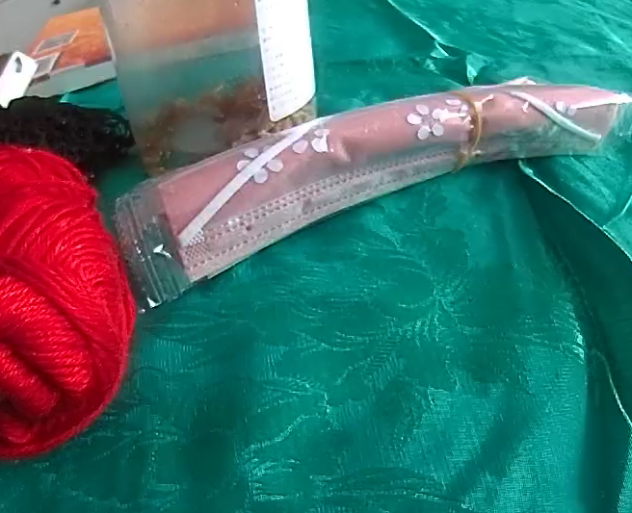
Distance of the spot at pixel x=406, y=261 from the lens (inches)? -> Roughly 7.0 inches.
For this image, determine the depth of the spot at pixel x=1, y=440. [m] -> Maybe 0.119 metres.
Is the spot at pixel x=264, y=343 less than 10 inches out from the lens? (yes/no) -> yes
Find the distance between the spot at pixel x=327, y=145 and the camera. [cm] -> It's about 17.1 centimetres away.
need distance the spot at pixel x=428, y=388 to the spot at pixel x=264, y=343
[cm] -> About 4.6 centimetres, straight-line.
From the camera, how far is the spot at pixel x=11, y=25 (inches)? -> Around 95.5 inches.
